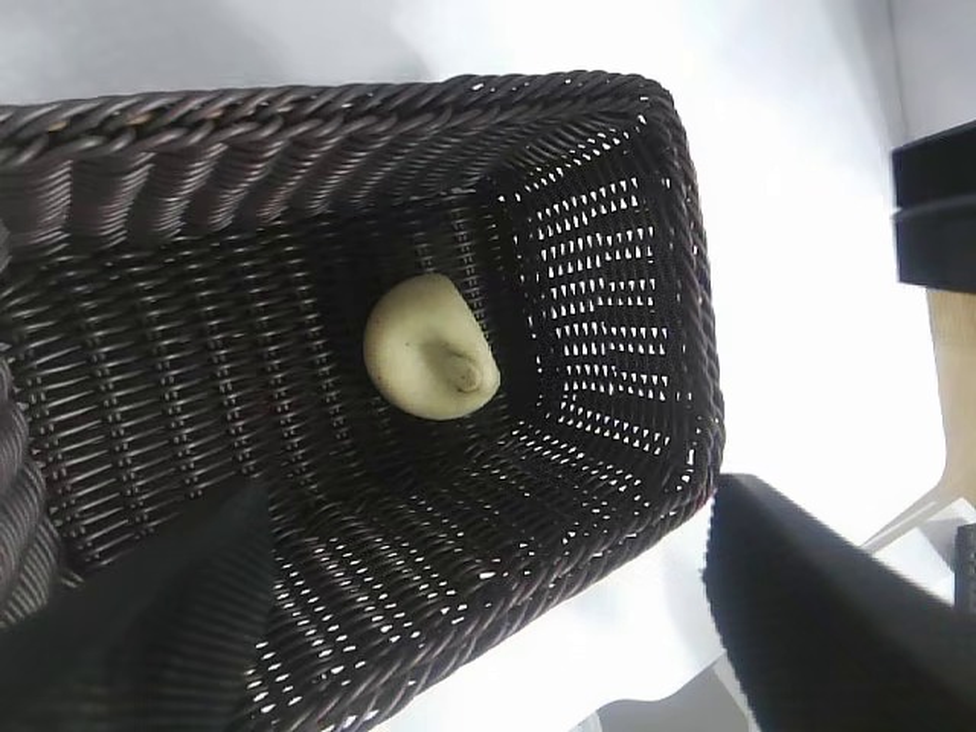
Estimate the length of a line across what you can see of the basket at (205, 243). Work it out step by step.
Actual span ≈ 26.3 cm
Opposite edges: (28, 423), (717, 386)
Span in pixels = √((717 − 28)² + (423 − 386)²) = 690 px
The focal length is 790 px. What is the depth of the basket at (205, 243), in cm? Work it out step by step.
Depth = focal length × actual span ÷ span in pixels = 790 × 26.3 ÷ 690 = 30.1 cm
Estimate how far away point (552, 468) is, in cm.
36.0
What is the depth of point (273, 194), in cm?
28.0
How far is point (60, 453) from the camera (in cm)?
28.3
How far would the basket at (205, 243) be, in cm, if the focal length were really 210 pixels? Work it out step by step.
Depth = focal length × actual span ÷ span in pixels = 210 × 26.3 ÷ 690 = 8.0 cm
